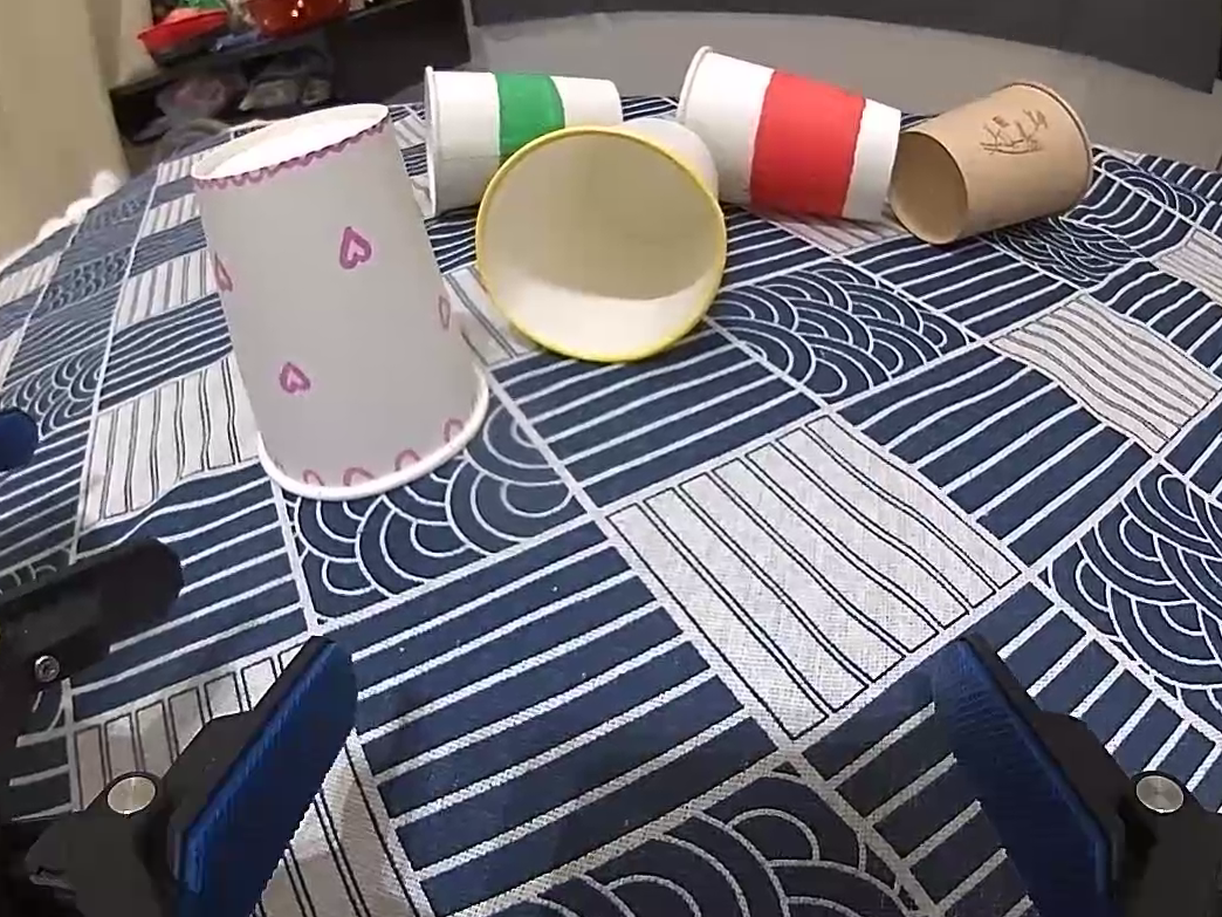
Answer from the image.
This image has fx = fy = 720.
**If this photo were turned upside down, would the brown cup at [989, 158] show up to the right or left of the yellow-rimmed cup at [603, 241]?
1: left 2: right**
1

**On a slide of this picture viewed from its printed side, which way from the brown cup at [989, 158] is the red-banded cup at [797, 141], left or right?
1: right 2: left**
2

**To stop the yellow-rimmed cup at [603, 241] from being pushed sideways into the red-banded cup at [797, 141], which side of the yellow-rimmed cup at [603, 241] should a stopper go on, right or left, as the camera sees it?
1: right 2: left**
1

